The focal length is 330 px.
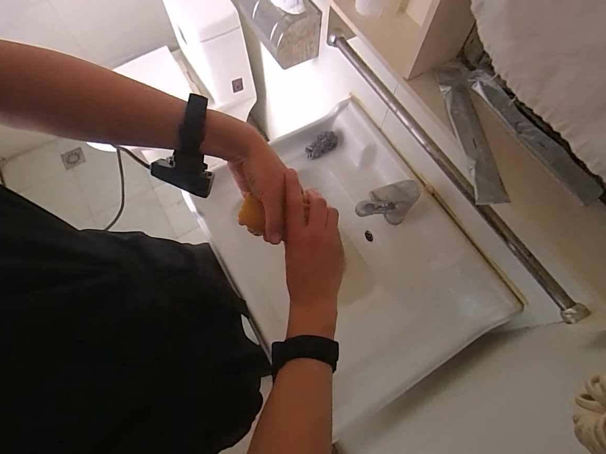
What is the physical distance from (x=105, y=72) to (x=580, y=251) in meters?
0.60

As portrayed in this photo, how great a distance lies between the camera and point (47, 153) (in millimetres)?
1642

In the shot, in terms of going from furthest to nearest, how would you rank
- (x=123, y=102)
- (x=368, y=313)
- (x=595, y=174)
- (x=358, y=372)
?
(x=368, y=313) → (x=358, y=372) → (x=123, y=102) → (x=595, y=174)

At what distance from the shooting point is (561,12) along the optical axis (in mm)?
263

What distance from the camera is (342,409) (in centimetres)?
60.3

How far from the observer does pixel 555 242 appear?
1.450 ft

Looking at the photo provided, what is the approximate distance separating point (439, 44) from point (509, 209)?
0.26 meters

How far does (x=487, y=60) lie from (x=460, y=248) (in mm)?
369

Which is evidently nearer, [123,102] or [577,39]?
[577,39]

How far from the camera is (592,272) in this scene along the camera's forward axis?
42.6 cm

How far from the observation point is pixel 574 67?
0.28 metres

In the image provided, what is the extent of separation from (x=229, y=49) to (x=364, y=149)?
641mm

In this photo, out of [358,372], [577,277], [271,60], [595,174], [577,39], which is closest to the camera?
[577,39]

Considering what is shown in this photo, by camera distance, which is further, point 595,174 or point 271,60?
point 271,60

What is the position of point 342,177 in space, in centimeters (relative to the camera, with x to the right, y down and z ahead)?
(9.8, -12.2, 80.5)

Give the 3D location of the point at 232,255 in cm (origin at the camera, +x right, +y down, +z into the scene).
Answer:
(-16.1, 6.6, 75.9)

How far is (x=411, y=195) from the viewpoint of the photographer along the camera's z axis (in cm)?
63.3

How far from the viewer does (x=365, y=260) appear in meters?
0.79

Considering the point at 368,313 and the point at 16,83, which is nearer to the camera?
the point at 16,83

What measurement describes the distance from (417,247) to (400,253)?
39mm

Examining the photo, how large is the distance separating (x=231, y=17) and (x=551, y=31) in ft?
3.24

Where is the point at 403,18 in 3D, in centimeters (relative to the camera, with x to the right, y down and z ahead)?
(16.6, -34.5, 54.3)

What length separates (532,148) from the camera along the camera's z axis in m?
0.42
